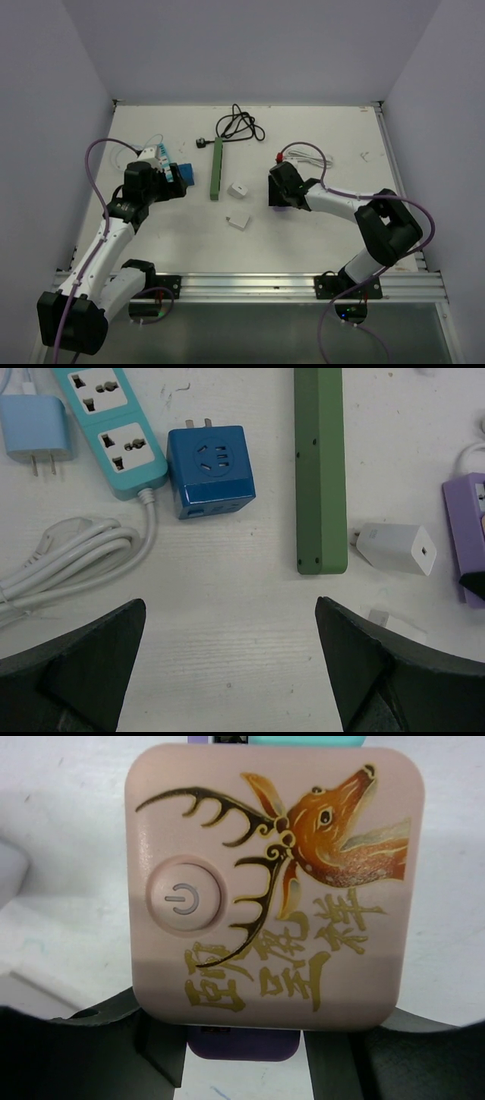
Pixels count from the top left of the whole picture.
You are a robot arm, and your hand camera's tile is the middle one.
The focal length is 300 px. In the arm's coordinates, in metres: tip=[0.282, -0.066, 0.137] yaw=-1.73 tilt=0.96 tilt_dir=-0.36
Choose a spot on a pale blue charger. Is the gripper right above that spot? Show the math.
Pale blue charger: pixel (35, 432)
Spot straight below the gripper: (198, 590)
Error right in the picture ≈ -0.128 m
Error up in the picture ≈ 0.119 m
Picture right, in the arm's axes = (cos(yaw), sin(yaw)) = (cos(-1.73), sin(-1.73)) = (-0.159, -0.987)
Picture up, in the arm's axes = (-sin(yaw), cos(yaw)) = (0.987, -0.159)
Move = error right × picture right + error up × picture up = -0.128 × (-0.159, -0.987) + 0.119 × (0.987, -0.159) = (0.138, 0.107) m
Target = tip + move = (0.282, -0.066) + (0.138, 0.107) = (0.420, 0.041) m
Distance to move = √(0.138² + 0.107²) = 0.175 m
Lined up (within 0.02 m)? 0.175 ≥ 0.02, so no
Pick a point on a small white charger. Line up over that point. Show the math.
Small white charger: pixel (393, 548)
Spot straight below the gripper: (198, 590)
Error right in the picture ≈ 0.171 m
Error up in the picture ≈ 0.039 m
Picture right, in the arm's axes = (cos(yaw), sin(yaw)) = (cos(-1.73), sin(-1.73)) = (-0.159, -0.987)
Picture up, in the arm's axes = (-sin(yaw), cos(yaw)) = (0.987, -0.159)
Move = error right × picture right + error up × picture up = 0.171 × (-0.159, -0.987) + 0.039 × (0.987, -0.159) = (0.011, -0.175) m
Target = tip + move = (0.282, -0.066) + (0.011, -0.175) = (0.293, -0.241) m
Distance to move = √(0.011² + (-0.175)²) = 0.175 m
Lined up already (within 0.02 m)? 0.175 ≥ 0.02, so no
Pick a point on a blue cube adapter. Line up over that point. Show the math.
Blue cube adapter: pixel (212, 469)
Spot straight below the gripper: (198, 590)
Error right in the picture ≈ 0.001 m
Error up in the picture ≈ 0.092 m
Picture right, in the arm's axes = (cos(yaw), sin(yaw)) = (cos(-1.73), sin(-1.73)) = (-0.159, -0.987)
Picture up, in the arm's axes = (-sin(yaw), cos(yaw)) = (0.987, -0.159)
Move = error right × picture right + error up × picture up = 0.001 × (-0.159, -0.987) + 0.092 × (0.987, -0.159) = (0.091, -0.016) m
Target = tip + move = (0.282, -0.066) + (0.091, -0.016) = (0.373, -0.082) m
Distance to move = √(0.091² + (-0.016)²) = 0.092 m
Lined up already (within 0.02 m)? 0.092 ≥ 0.02, so no
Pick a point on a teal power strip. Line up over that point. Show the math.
Teal power strip: pixel (114, 432)
Spot straight below the gripper: (198, 590)
Error right in the picture ≈ -0.072 m
Error up in the picture ≈ 0.124 m
Picture right, in the arm's axes = (cos(yaw), sin(yaw)) = (cos(-1.73), sin(-1.73)) = (-0.159, -0.987)
Picture up, in the arm's axes = (-sin(yaw), cos(yaw)) = (0.987, -0.159)
Move = error right × picture right + error up × picture up = -0.072 × (-0.159, -0.987) + 0.124 × (0.987, -0.159) = (0.134, 0.051) m
Target = tip + move = (0.282, -0.066) + (0.134, 0.051) = (0.416, -0.015) m
Distance to move = √(0.134² + 0.051²) = 0.143 m
Lined up already (within 0.02 m)? 0.143 ≥ 0.02, so no
